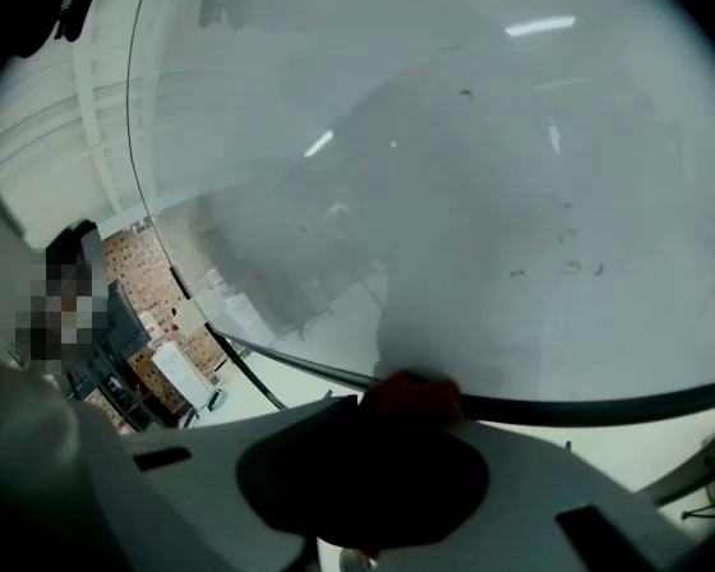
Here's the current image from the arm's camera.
Range to point (204, 332) (m)?

2.23

Which one is farther, camera-wise: point (208, 377) or point (275, 401)?

point (208, 377)

Tell me how far into the scene point (208, 355) sits, measured from the camera. [m]

2.22

Tell me how far it is between point (208, 377) and point (275, 401). [m]

2.18

